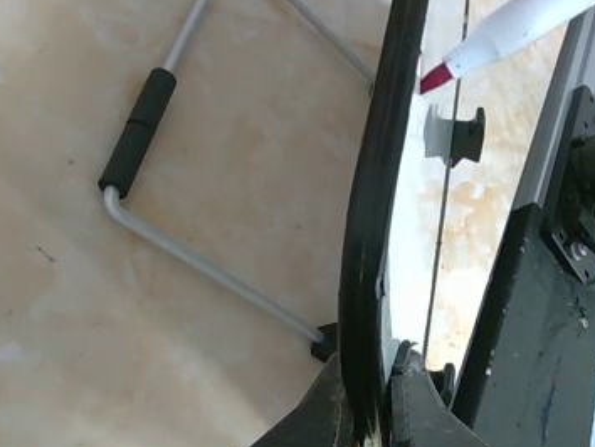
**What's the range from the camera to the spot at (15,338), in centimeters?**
Approx. 19.6cm

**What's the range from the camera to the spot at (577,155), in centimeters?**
Approx. 49.1cm

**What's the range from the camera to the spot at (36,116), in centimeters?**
Approx. 22.2cm

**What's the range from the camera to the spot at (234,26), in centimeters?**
Approx. 29.6cm

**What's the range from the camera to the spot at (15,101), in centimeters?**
Approx. 21.9cm

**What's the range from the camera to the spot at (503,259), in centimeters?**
Approx. 41.2cm

